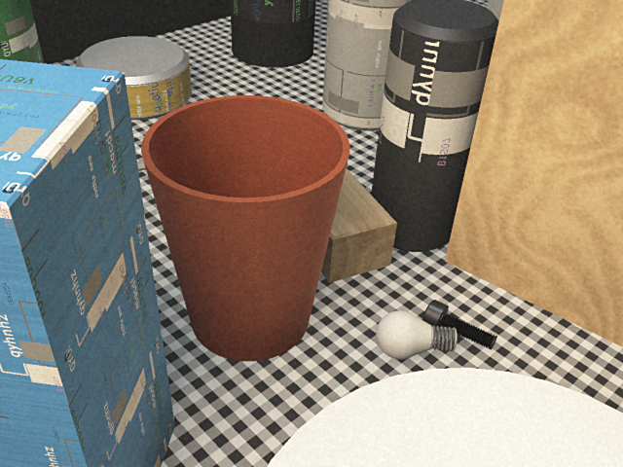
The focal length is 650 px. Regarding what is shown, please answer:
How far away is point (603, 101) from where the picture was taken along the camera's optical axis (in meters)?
0.278

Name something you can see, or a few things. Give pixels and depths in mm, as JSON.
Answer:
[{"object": "bolt", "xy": [462, 329], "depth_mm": 322}]

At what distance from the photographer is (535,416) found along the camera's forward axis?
0.919 ft

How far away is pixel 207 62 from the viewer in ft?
1.895

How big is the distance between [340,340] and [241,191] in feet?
0.294

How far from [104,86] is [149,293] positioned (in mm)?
80

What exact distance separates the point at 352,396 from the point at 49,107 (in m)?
0.178

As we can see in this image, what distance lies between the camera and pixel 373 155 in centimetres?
46.6

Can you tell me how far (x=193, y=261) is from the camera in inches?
10.61

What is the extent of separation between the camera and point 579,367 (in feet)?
1.044

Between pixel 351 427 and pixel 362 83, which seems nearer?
pixel 351 427

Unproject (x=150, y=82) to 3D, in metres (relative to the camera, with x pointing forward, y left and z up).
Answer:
(0.472, 0.117, 0.110)

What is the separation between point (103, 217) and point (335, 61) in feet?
1.063

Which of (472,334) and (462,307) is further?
(462,307)

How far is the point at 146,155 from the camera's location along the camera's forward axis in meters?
0.260

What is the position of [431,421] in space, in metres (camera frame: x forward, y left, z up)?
(0.277, -0.051, -0.080)

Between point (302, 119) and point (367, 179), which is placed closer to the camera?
point (302, 119)

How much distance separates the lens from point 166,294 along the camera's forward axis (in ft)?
1.133
